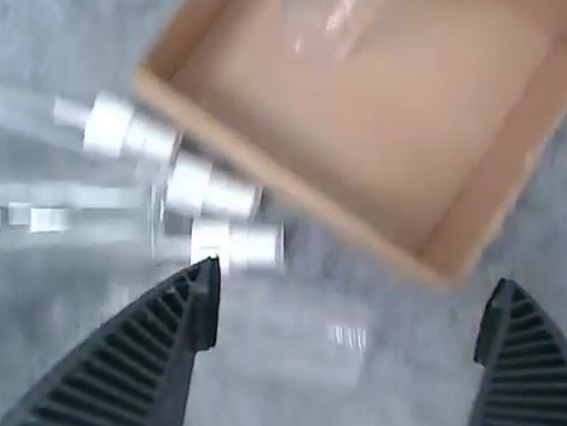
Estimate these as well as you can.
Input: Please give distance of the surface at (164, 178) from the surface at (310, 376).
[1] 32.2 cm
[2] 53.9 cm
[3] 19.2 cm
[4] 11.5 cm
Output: [4] 11.5 cm
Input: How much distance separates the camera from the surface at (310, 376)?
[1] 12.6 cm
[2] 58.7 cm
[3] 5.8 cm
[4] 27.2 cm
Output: [4] 27.2 cm
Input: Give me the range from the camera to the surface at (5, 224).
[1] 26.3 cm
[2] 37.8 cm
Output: [1] 26.3 cm
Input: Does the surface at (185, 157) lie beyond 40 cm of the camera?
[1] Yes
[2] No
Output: [2] No
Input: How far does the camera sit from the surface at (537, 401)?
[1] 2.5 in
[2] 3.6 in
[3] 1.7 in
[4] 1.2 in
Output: [2] 3.6 in
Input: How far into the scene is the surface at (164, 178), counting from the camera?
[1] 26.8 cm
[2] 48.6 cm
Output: [1] 26.8 cm
